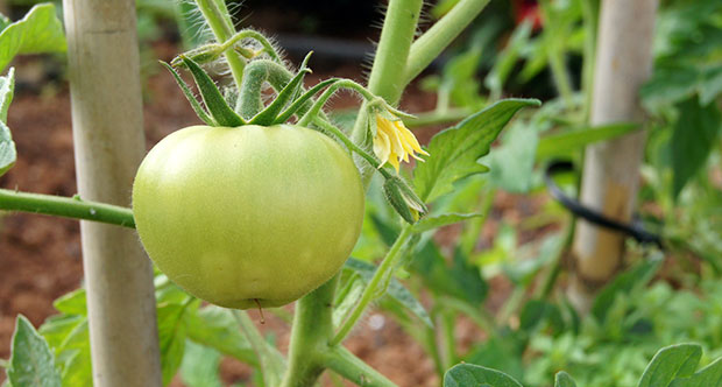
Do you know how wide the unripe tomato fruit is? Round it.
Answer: 3 inches
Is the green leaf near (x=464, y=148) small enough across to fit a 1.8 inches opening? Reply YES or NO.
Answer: YES
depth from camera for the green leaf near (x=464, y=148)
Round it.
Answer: 18 inches
